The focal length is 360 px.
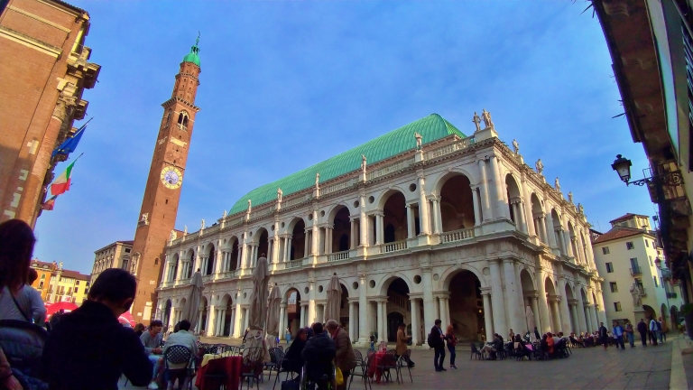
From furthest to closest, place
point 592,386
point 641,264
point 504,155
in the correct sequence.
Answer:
point 641,264 > point 504,155 > point 592,386

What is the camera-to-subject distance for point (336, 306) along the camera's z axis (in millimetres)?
18562

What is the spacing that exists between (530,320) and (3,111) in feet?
86.8

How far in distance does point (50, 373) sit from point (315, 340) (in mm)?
4229

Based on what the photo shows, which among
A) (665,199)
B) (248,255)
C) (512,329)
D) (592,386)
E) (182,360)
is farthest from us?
(248,255)

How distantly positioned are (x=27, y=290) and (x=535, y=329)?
21325 millimetres

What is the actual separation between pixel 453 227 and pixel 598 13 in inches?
837

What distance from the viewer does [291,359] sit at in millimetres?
7508

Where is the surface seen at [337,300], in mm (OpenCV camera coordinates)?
(-442, 5417, 18719)

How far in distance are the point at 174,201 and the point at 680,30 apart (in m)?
54.4

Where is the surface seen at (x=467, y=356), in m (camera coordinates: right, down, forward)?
(6.22, 8.25, 18.61)

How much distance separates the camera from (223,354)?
10.6 m

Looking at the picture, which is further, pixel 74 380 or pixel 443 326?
pixel 443 326

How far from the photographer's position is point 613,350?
19.2 m

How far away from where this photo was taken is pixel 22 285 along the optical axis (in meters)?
2.99

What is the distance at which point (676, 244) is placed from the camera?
1791 cm

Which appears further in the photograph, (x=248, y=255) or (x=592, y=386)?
(x=248, y=255)

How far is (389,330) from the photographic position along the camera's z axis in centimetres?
2750

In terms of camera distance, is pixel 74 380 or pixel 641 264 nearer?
pixel 74 380

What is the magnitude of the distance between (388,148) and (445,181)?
29.1 feet

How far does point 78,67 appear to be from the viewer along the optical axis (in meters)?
17.6

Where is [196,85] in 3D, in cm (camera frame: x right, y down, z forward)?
(-2414, -1762, 5838)

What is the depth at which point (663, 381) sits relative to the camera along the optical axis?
828 centimetres
